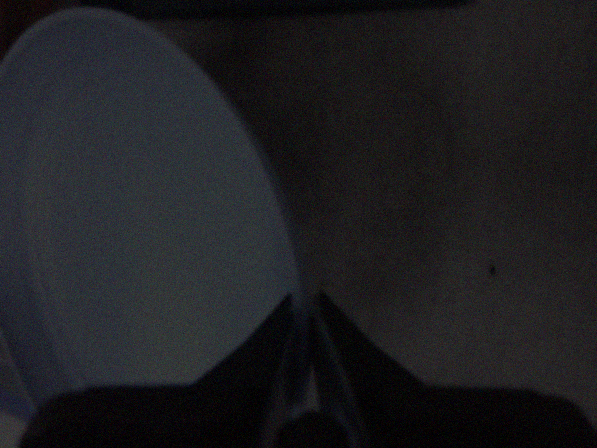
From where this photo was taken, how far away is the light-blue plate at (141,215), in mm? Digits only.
189
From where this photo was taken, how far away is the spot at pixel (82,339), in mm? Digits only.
218
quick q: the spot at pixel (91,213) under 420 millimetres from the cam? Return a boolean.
true
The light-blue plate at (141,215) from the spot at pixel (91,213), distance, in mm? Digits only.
33
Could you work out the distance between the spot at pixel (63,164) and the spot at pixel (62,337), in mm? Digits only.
91
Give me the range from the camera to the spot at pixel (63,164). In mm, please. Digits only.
201
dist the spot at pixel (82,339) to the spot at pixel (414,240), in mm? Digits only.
178
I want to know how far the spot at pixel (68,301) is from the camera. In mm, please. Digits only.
220
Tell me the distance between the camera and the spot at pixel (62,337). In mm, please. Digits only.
221
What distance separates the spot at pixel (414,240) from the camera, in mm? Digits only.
214
